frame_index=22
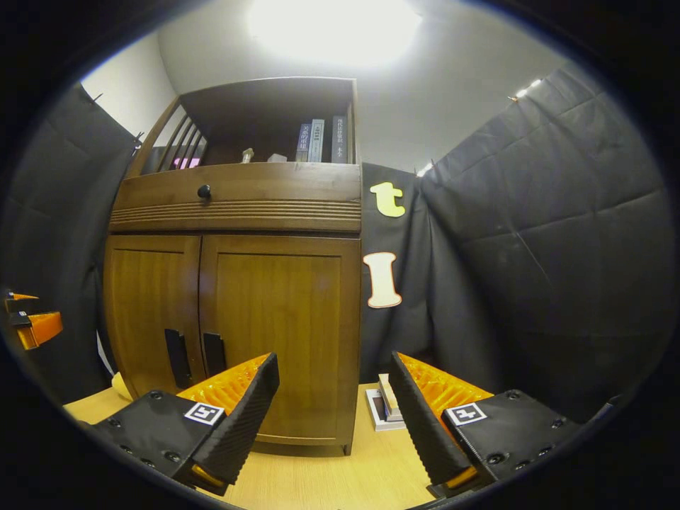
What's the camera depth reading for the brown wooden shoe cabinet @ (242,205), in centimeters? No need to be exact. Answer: roughly 36 cm
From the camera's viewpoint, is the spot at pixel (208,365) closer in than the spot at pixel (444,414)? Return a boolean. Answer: false
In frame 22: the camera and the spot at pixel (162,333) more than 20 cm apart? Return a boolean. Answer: true
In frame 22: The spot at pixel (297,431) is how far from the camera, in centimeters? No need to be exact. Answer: roughly 32 cm
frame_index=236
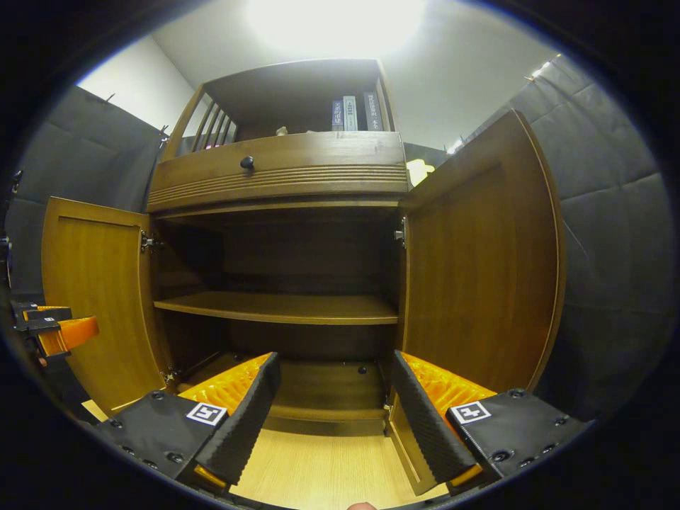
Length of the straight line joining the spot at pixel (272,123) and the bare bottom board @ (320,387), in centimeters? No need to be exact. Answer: roughly 108 cm
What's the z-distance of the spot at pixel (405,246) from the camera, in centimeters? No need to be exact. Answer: roughly 35 cm
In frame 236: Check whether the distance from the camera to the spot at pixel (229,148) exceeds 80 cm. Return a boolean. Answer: false
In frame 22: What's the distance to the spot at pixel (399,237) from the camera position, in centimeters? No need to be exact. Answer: roughly 121 cm
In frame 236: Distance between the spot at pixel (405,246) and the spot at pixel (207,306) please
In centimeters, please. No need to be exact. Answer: roughly 41 cm
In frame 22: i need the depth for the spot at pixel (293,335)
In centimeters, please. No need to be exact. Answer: roughly 34 cm
